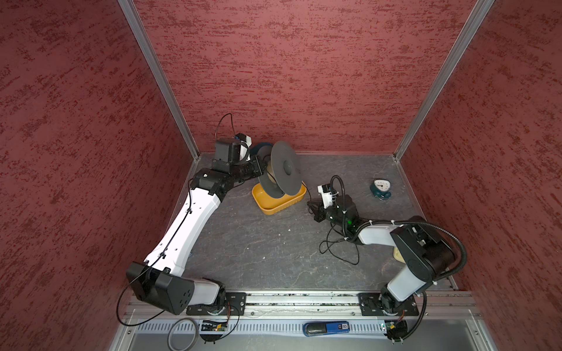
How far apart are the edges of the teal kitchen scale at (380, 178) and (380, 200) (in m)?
0.11
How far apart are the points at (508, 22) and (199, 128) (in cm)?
127.0
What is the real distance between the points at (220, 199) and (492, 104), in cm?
90.6
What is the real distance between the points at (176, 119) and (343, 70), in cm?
83.0
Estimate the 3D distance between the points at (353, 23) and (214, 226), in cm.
97.8
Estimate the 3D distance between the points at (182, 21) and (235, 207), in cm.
76.7
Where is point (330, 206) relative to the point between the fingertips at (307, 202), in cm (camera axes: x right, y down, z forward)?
8.1, 0.5, -8.0
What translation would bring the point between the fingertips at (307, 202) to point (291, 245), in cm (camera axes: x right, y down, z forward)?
-6.7, 18.2, -1.0
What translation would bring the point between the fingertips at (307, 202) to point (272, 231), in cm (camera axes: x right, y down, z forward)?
-15.3, 13.3, 3.2
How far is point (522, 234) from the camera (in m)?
0.61
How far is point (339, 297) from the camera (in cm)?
79.0
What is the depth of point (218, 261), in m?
0.86
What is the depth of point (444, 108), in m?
0.91
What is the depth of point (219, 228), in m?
0.95
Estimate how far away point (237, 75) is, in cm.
91.0
